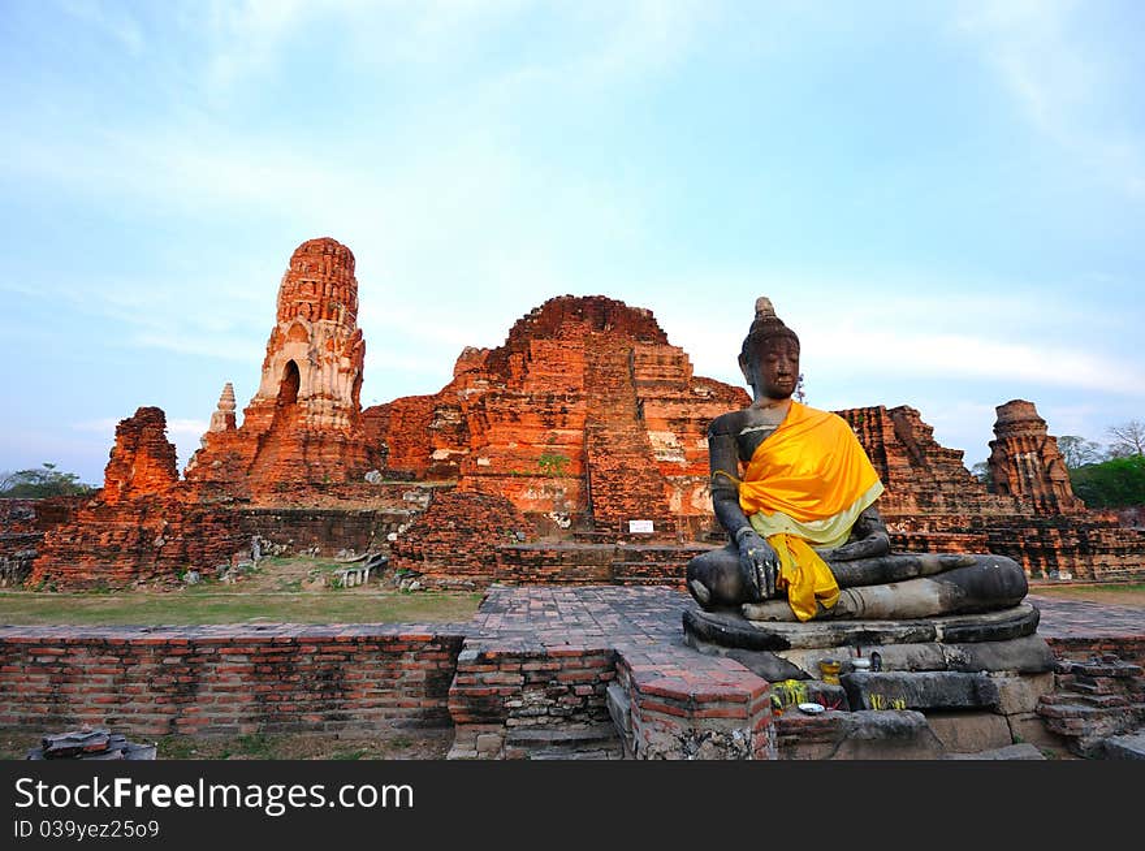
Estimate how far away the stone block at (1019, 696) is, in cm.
333.8
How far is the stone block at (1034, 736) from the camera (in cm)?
327.3
